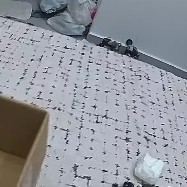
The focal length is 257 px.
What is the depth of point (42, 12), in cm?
168.4
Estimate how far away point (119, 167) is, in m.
0.396
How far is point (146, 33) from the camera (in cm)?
149.1
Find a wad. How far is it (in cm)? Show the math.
Location: (148, 167)
Edge pixels: (141, 182), (153, 157)
Size in pixels = sqrt((153 - 141)^2 + (182 - 157)^2) = 28 px
Real size ≈ 4.4 cm
Depth = focal length * real size / size in pixels = 257 * 4.4 / 28 = 40.4 cm
